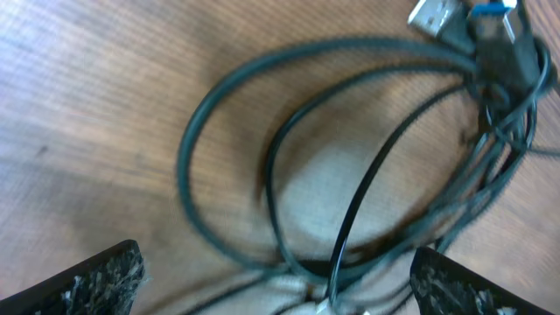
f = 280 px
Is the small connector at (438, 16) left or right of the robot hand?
Right.
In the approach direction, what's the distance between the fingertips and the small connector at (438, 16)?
5.0 centimeters.
